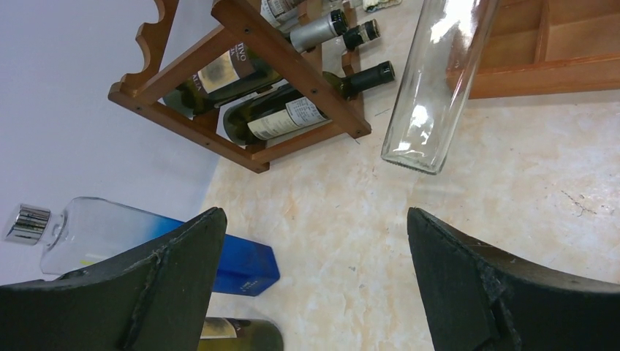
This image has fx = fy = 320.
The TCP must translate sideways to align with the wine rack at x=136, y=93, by 222 millimeters left.
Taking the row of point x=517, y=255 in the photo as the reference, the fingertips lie above it.
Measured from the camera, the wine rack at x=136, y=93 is 388 millimeters away.
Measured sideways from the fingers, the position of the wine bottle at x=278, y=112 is 57 millimeters left.
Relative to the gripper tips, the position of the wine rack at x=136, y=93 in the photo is higher.
